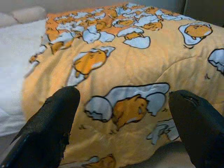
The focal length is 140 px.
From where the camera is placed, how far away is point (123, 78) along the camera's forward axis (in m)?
0.464

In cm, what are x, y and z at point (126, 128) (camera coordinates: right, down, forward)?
(4.7, 16.4, 53.7)

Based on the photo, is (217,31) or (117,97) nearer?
(117,97)

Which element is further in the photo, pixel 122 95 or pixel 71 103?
pixel 122 95

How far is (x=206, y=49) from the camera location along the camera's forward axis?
0.539 meters

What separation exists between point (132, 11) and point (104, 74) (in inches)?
32.56

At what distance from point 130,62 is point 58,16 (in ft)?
3.443

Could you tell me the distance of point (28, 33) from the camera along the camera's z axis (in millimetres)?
961

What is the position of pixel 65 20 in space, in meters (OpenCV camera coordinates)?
(-0.359, -0.487, 1.071)

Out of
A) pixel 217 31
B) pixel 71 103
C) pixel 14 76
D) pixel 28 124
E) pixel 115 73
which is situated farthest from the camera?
pixel 217 31

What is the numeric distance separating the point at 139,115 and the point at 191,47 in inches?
12.83

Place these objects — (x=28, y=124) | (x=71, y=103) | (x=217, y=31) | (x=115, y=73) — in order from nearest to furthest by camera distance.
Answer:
(x=28, y=124) → (x=71, y=103) → (x=115, y=73) → (x=217, y=31)

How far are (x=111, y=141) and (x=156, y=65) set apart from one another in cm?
33.2

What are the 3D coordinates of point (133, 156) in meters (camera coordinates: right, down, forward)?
(0.087, 0.311, 0.626)

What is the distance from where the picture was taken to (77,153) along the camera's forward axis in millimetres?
517

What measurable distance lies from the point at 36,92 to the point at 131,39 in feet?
1.443

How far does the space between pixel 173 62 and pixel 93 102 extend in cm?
30.7

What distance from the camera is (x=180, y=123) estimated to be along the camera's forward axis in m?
0.087

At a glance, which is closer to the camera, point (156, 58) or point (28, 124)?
point (28, 124)

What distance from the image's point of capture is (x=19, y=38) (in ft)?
2.942

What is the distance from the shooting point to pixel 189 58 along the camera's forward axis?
0.515 meters

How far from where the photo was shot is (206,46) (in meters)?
0.547

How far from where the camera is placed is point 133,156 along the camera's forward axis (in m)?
0.629
